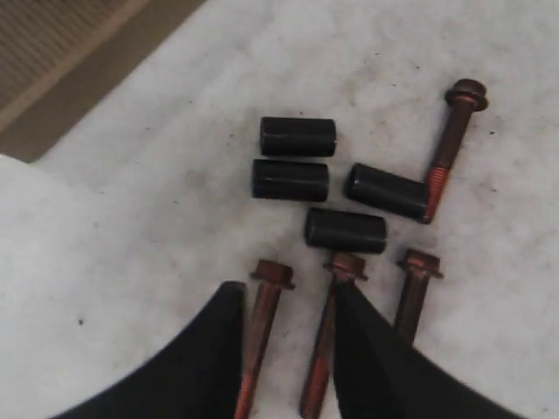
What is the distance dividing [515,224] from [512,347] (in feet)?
0.190

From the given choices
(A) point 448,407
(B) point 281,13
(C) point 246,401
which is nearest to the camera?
(A) point 448,407

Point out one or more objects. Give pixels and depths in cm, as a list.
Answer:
- bolts (452, 140): 20.6 cm

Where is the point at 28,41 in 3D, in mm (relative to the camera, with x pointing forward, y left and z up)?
(193, 112, 66)

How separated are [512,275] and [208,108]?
16.5cm

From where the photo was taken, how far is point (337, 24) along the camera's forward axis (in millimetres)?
218

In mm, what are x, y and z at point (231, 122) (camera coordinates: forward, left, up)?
(202, 23, 32)

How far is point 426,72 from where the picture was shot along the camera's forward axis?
22.0cm

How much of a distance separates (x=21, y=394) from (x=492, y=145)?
0.240 metres

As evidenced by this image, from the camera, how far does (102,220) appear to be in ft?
0.618

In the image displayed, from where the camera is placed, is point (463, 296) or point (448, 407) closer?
point (448, 407)

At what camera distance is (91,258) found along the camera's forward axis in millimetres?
186

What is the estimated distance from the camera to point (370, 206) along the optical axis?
20.0 centimetres

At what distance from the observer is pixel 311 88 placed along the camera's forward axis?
0.210 metres

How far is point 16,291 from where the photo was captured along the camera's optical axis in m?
0.180

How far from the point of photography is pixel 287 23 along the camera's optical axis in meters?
0.214

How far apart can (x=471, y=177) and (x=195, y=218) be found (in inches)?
5.32

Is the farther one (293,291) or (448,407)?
(293,291)
